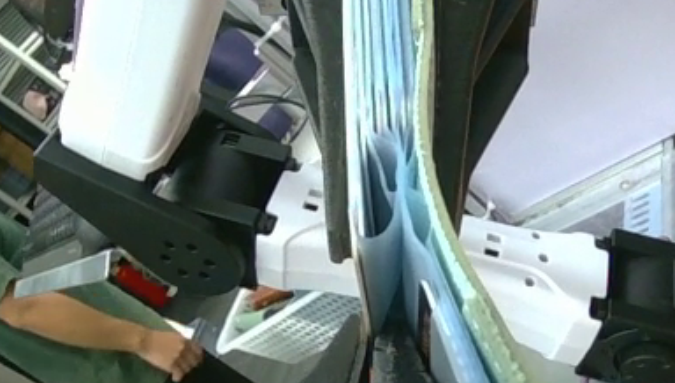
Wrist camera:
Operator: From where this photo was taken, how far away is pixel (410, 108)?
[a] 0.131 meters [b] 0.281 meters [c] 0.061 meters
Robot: a
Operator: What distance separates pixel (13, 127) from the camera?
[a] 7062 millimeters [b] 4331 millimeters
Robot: b
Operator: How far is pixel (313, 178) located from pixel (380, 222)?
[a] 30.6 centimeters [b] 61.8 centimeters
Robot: a
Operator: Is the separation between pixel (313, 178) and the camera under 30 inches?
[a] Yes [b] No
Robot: a
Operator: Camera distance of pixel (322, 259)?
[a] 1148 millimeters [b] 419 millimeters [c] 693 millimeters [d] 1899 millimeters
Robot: b
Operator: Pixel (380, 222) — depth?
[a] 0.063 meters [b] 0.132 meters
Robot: b
